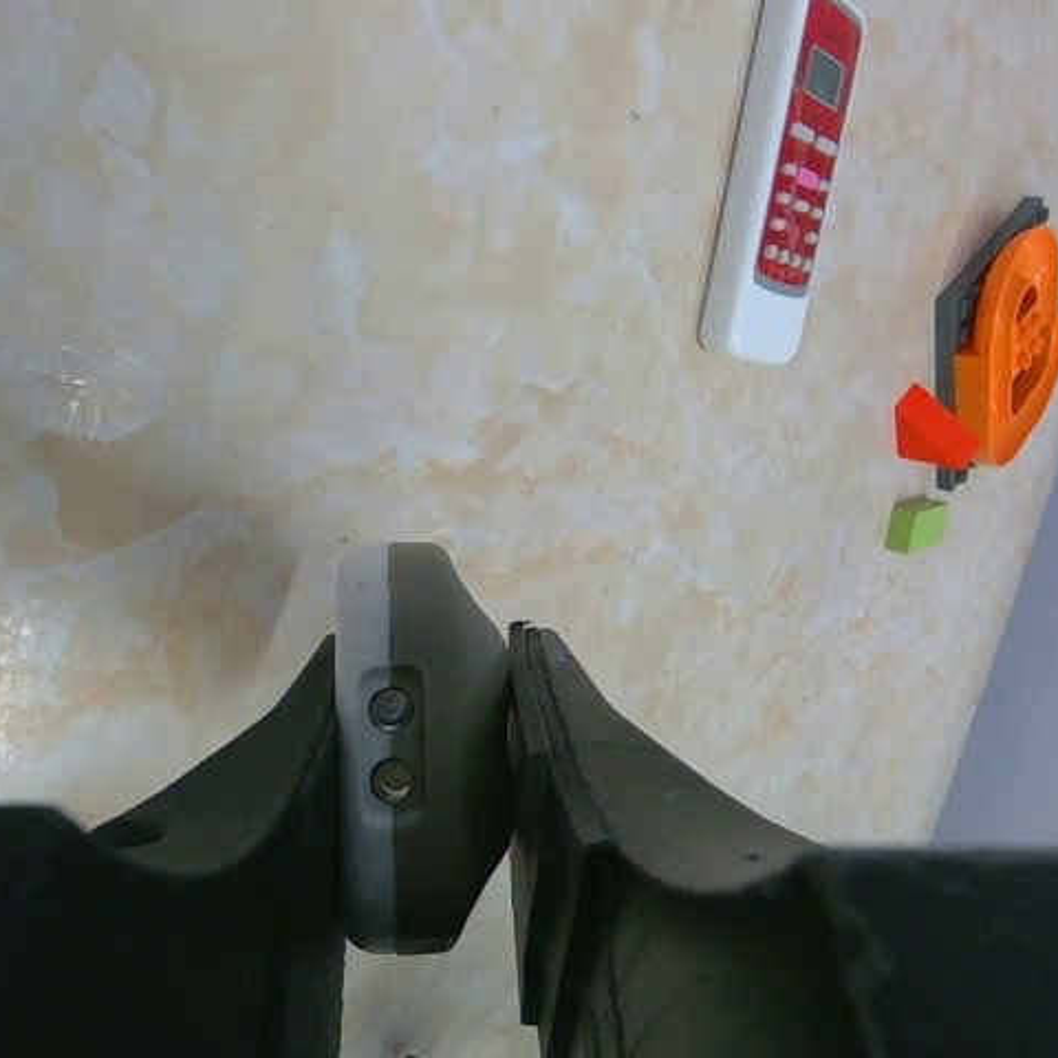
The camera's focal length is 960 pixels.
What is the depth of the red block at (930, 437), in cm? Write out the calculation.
Physical span ≈ 4.9 cm
Endpoints: (896, 406), (964, 468)
Span in the image = sqrt((964 - 896)^2 + (468 - 406)^2) = 92 px
Distance = focal length * physical span / span in the image = 960 * 4.9 / 92 = 51.1 cm
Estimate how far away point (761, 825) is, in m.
0.084
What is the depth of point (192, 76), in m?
0.200
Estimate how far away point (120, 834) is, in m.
0.073
